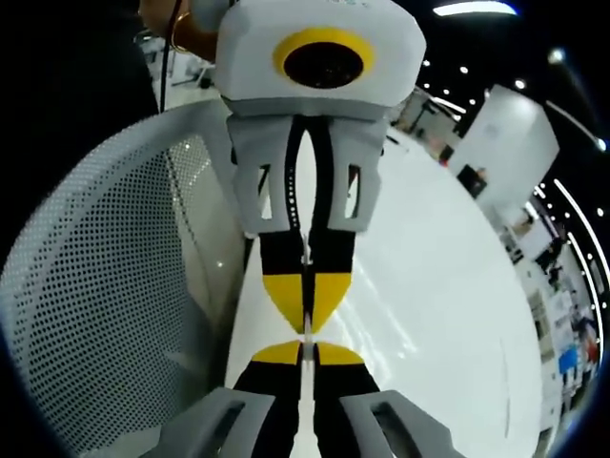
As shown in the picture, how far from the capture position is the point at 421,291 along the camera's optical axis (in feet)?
0.936

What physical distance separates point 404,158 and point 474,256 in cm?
53.3

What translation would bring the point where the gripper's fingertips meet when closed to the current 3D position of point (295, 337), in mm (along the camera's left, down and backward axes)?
(22, 38, -60)

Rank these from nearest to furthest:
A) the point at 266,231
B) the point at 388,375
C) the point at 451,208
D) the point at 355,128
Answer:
the point at 355,128 < the point at 266,231 < the point at 388,375 < the point at 451,208

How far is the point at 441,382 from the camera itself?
18.8 centimetres

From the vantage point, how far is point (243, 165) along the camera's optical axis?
0.096 meters

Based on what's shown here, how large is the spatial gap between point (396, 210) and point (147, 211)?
44.8 cm

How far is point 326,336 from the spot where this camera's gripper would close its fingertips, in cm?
8.3

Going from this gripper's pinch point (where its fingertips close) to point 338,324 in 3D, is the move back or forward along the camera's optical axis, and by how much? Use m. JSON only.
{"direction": "forward", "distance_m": 0.083}

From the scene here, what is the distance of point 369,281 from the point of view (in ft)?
0.868

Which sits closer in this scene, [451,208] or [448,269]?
[448,269]

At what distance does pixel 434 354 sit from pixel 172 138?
0.404 m

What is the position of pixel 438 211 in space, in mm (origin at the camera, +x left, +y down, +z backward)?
(-417, -104, -531)

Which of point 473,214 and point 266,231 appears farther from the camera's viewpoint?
point 473,214

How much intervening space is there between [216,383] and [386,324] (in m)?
0.206

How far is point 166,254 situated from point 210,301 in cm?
7.0

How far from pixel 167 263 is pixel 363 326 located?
218 millimetres

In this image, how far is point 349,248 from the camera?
0.379 ft

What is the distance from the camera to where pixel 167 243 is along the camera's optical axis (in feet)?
0.486

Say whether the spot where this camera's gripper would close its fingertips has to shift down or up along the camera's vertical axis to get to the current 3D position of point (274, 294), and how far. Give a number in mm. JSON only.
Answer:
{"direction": "up", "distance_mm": 24}

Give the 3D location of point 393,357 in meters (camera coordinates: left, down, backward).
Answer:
(-0.105, 0.137, -0.201)

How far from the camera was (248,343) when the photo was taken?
16.9cm

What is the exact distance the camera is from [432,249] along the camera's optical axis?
374 millimetres

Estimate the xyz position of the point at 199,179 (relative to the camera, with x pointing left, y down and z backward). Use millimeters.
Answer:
(111, -67, -182)

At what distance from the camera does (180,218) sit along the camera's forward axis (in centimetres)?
16.4

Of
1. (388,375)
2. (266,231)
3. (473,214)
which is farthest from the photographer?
(473,214)

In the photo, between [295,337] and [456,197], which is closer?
[295,337]
